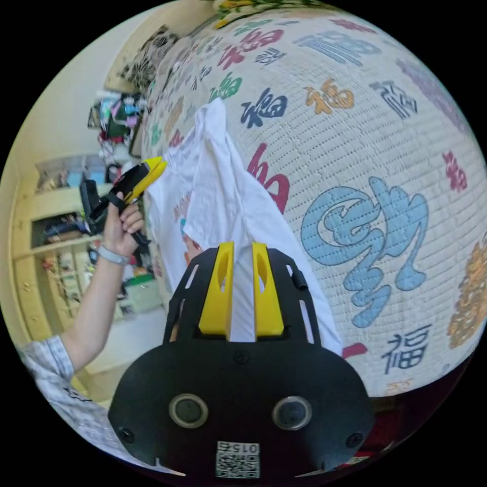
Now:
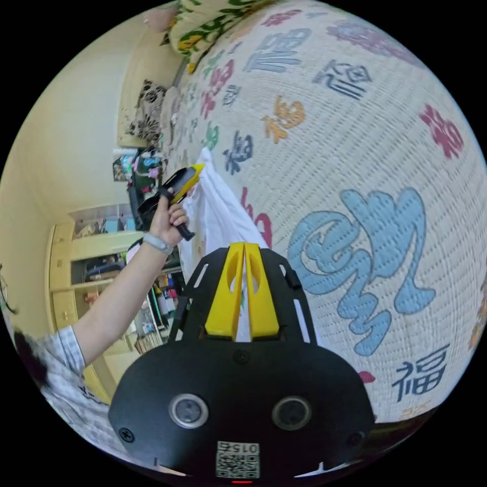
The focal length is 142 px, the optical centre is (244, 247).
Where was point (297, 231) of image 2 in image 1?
[319, 200]
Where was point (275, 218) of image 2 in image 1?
[295, 183]
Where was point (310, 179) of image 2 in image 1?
[344, 156]
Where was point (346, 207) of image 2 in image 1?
[372, 191]
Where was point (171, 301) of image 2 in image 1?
[130, 267]
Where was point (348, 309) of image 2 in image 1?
[354, 282]
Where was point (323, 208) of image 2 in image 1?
[351, 185]
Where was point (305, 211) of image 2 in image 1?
[332, 183]
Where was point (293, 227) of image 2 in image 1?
[316, 194]
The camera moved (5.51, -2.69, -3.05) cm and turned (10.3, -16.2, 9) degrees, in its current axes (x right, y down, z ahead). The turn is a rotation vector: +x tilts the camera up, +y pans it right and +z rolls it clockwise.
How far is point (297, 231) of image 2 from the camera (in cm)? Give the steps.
Match in image 1: (319, 200)
Lens distortion: too large to triangulate
Depth by eye ~ 15.2 cm
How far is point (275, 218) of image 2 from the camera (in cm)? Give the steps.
Match in image 1: (295, 183)
Lens distortion: too large to triangulate
Depth by eye ~ 17.6 cm
